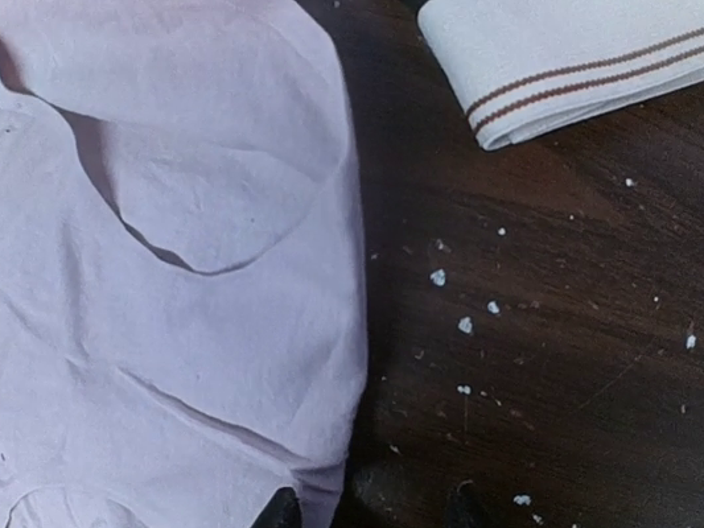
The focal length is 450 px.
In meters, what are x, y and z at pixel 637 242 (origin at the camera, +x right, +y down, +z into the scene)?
(0.065, -0.005, 0.088)

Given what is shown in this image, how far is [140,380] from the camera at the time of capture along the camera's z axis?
0.371 feet

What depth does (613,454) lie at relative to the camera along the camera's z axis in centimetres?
8.4

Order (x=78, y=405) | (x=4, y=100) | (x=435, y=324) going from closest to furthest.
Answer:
(x=435, y=324) → (x=78, y=405) → (x=4, y=100)

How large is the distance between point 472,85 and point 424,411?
71 millimetres

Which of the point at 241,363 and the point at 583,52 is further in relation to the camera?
the point at 241,363

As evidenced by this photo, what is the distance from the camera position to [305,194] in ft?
0.349

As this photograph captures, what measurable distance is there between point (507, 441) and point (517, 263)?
40 mm

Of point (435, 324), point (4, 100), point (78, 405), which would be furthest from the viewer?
point (4, 100)

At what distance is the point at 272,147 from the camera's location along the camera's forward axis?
10.9 centimetres

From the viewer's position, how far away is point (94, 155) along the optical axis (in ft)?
0.416

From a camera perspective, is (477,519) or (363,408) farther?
(363,408)

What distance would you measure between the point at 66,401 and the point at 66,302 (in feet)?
0.105

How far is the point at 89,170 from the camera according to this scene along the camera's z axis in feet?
0.416

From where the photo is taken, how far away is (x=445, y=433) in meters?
0.095

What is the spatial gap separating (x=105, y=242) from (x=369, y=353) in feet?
0.282

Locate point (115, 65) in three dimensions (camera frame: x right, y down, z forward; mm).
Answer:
(-78, -65, 123)

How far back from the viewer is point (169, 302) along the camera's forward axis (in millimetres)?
114

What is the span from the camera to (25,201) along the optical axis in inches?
5.31

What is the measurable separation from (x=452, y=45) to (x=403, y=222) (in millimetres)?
41

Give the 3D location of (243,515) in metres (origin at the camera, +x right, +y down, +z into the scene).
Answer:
(-0.028, 0.065, 0.101)

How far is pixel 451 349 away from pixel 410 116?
0.182 feet

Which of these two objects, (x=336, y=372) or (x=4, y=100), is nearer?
(x=336, y=372)
